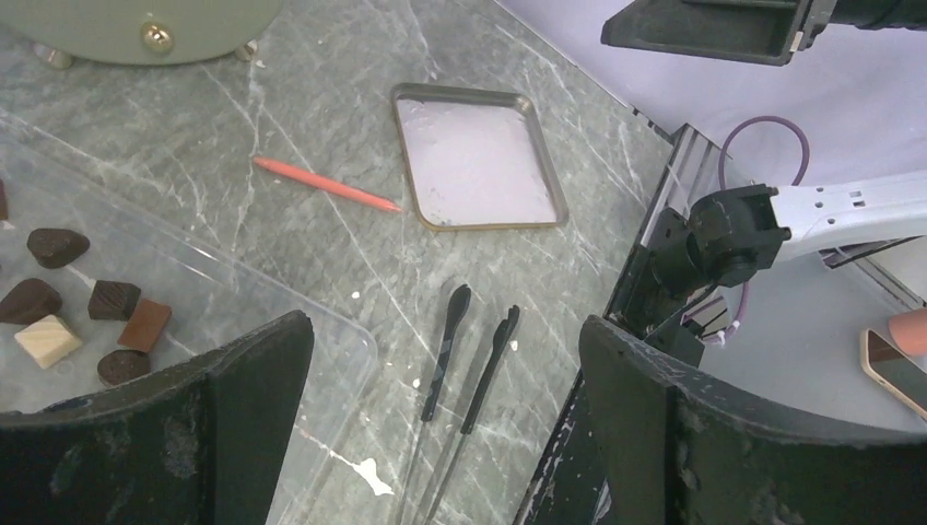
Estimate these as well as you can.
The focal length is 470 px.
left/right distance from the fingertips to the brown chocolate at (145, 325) 22.2cm left, roughly.
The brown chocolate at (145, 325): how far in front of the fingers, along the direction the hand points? About 9.6cm.
